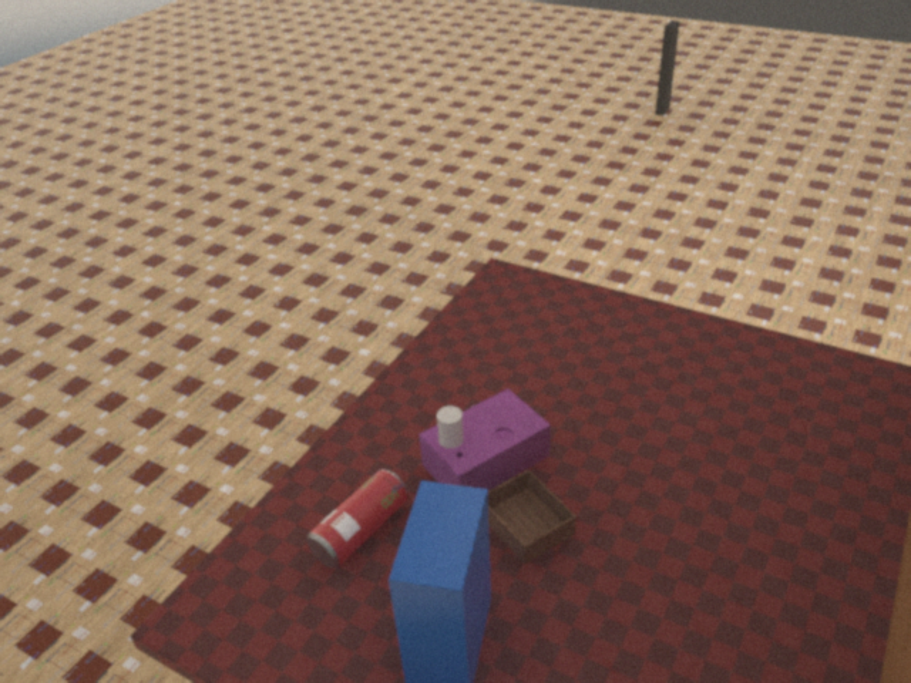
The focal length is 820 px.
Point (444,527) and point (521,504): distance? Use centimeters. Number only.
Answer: 28
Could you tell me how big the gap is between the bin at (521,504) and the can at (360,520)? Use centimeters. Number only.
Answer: 9
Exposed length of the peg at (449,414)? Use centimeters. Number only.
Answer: 5
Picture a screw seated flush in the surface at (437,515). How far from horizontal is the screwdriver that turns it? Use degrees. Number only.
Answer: 90
